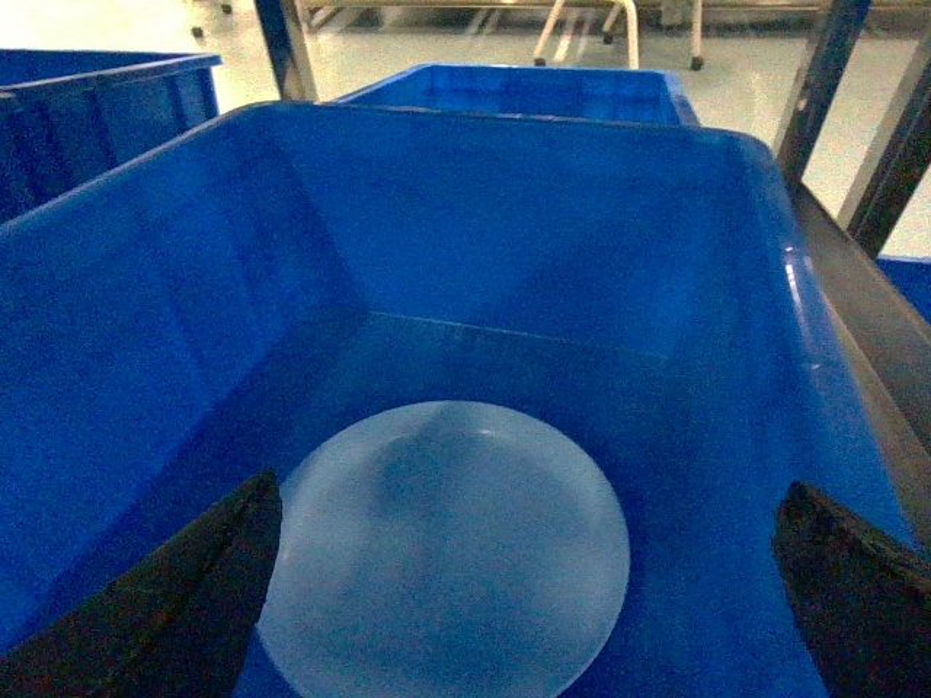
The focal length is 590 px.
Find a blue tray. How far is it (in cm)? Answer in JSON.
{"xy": [589, 93], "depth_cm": 76.6}
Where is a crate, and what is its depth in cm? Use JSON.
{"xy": [301, 269], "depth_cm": 45.0}
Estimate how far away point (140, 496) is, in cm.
33.6
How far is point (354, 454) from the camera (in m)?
0.354
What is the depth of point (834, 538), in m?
0.085
